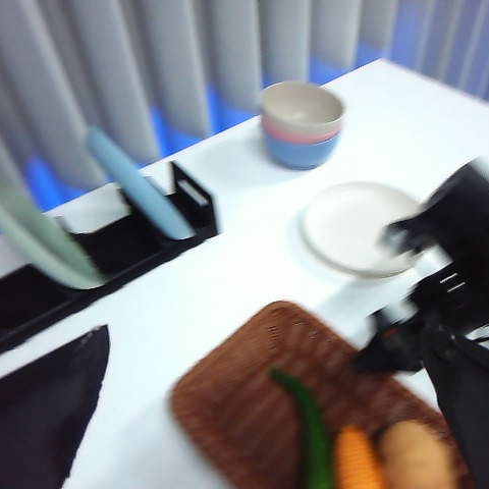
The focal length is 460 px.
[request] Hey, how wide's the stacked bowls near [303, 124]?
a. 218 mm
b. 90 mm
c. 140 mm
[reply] c.
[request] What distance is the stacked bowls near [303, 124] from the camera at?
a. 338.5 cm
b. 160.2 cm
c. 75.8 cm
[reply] c.
